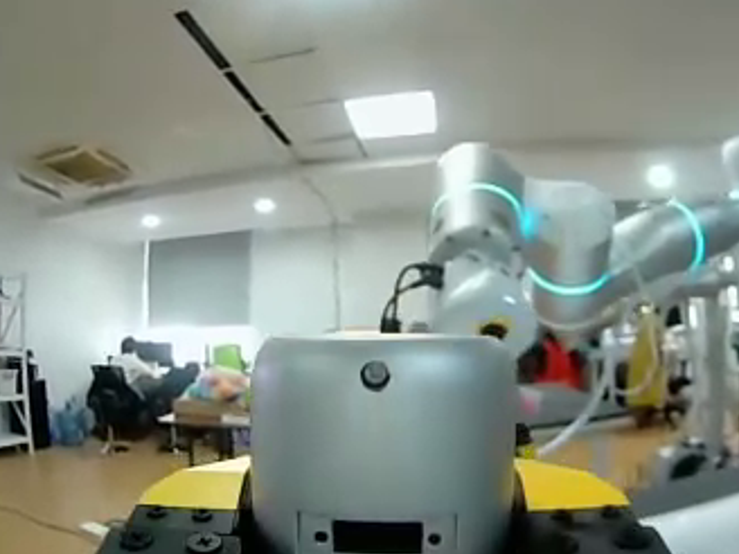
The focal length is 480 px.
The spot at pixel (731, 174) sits 0.59 meters from the camera.
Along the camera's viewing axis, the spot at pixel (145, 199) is 4.21 meters out.
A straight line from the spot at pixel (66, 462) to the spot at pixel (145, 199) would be 2.57 meters long.
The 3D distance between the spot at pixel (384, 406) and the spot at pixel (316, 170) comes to 4.09 meters.
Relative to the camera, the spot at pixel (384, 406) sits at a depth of 0.07 meters.
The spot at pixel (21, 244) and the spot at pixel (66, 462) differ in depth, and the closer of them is the spot at pixel (66, 462).
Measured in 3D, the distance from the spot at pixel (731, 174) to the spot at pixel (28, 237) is 5.41 meters.
